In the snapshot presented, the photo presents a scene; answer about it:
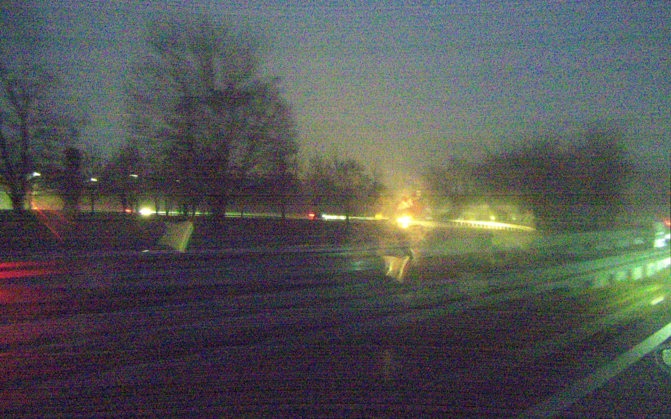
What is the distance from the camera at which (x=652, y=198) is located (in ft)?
26.1

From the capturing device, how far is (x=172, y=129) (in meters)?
20.7

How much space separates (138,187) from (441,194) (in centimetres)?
6228

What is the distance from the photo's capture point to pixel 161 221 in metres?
38.2

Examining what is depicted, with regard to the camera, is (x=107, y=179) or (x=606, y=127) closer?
(x=107, y=179)

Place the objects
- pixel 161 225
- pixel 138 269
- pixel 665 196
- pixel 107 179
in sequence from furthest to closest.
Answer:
pixel 161 225 > pixel 107 179 > pixel 665 196 > pixel 138 269

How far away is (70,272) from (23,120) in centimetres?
3729

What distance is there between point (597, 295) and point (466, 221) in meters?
48.7

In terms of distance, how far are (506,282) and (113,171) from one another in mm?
30064

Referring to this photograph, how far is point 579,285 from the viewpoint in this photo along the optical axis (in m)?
6.73

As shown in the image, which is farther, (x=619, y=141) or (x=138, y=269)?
(x=619, y=141)

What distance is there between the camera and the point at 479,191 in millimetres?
56406

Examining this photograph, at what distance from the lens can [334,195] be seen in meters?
53.1

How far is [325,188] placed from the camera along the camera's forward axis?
56.0 metres

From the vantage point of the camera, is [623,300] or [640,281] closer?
[623,300]

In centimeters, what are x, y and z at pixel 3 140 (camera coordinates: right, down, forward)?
(-2992, -613, 3074)

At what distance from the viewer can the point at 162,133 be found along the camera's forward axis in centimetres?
2168

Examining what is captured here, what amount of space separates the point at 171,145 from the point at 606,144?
34854mm

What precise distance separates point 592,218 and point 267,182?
28.1m

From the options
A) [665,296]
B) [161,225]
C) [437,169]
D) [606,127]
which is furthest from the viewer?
[437,169]

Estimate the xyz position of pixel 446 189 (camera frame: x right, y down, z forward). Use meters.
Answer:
(21.65, -4.45, 68.93)

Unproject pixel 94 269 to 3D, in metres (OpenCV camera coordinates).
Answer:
(-3.10, 0.70, 4.37)

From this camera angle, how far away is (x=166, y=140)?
21.0 meters
